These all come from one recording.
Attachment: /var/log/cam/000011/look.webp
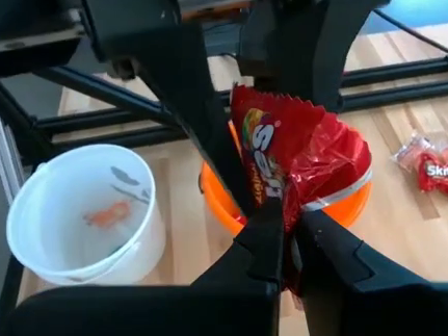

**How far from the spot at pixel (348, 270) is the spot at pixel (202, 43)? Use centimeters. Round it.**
7

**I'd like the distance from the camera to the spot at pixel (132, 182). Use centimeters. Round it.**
44

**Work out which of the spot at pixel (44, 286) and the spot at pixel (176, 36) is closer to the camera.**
spot at pixel (176, 36)

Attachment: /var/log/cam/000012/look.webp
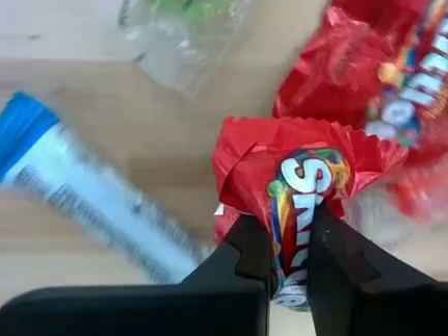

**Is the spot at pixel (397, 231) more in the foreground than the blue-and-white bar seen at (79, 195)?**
no

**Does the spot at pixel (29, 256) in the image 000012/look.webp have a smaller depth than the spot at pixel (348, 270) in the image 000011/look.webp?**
no

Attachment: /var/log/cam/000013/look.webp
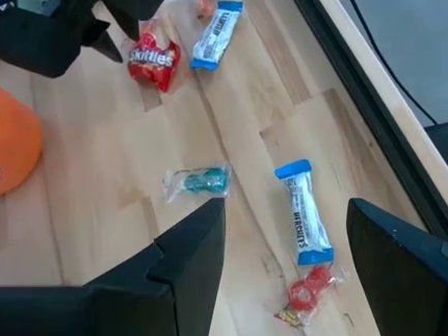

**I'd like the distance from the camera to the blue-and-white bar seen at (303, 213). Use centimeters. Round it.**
28

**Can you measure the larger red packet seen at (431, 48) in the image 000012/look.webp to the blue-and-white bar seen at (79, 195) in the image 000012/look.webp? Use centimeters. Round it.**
11

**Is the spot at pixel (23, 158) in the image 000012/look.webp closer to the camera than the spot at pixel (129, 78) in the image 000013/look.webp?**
yes

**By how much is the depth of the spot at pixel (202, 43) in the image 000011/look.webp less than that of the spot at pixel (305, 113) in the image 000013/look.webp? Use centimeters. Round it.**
23

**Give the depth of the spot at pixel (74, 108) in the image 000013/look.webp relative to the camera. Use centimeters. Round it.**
44

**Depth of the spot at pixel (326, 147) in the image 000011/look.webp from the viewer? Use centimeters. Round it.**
10

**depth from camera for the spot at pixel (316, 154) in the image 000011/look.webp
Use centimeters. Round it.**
9

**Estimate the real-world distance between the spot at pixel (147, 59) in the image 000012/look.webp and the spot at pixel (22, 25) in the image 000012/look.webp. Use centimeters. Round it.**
3

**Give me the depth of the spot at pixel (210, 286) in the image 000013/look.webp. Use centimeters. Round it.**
9

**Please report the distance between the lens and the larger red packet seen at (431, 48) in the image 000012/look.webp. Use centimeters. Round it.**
9

